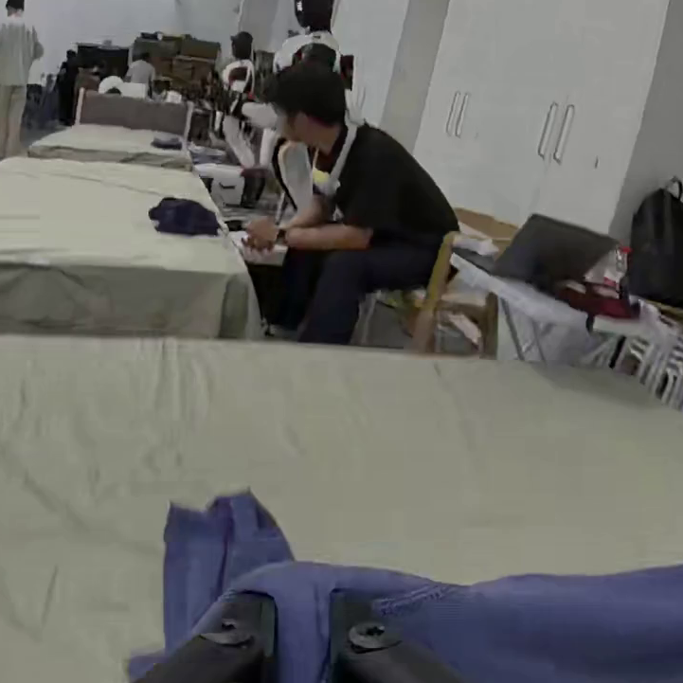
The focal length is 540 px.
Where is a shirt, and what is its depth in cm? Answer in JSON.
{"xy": [385, 195], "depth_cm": 154.4}
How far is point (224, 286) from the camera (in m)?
1.40
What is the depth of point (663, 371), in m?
1.64
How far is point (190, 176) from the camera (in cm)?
282.3
